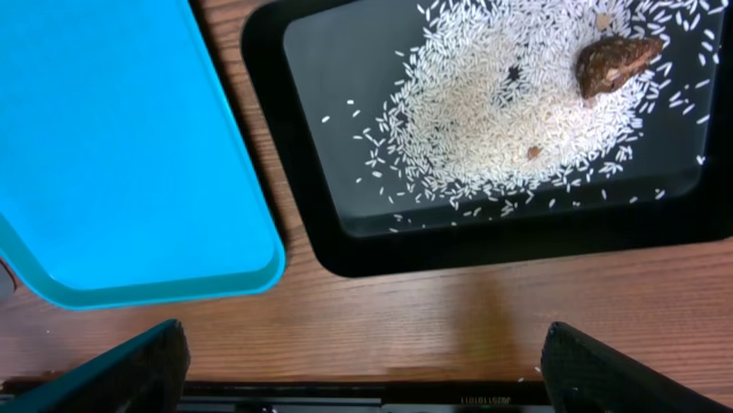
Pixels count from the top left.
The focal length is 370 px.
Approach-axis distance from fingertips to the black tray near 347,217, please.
Approx. 0.195m.

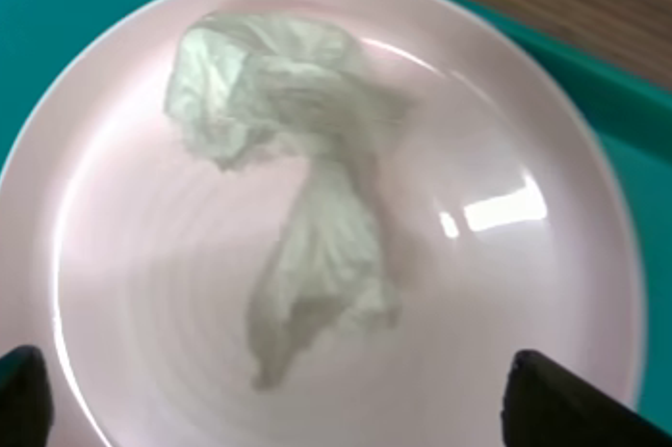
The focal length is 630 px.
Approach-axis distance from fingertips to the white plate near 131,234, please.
Approx. 0.099m.

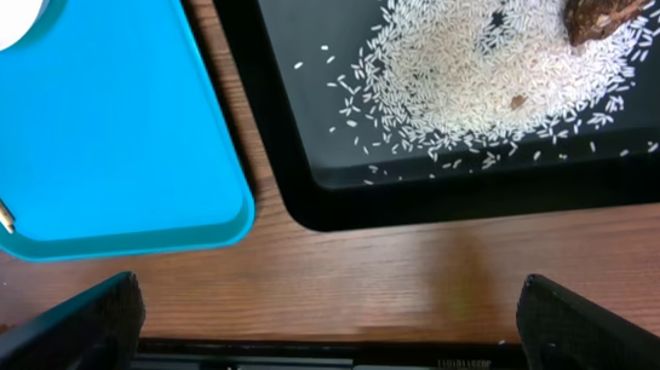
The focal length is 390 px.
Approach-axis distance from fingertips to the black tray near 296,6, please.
Approx. 0.190m.

